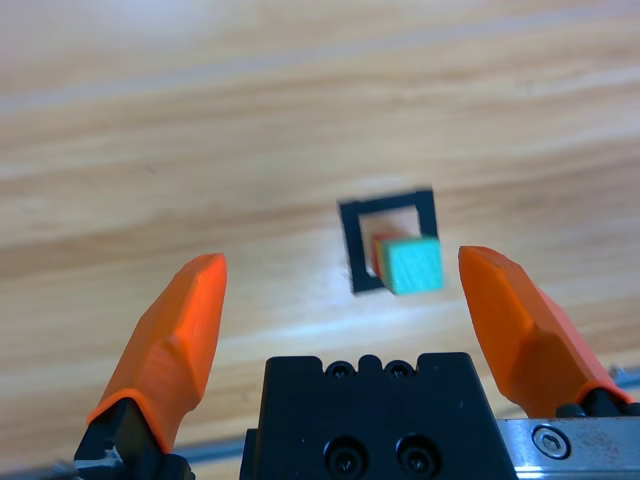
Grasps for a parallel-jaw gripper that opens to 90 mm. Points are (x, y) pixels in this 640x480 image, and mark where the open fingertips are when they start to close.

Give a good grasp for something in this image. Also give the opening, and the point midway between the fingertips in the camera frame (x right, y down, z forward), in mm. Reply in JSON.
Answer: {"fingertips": [[371, 266], [443, 256]], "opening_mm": 62, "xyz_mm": [76, 16, 337]}

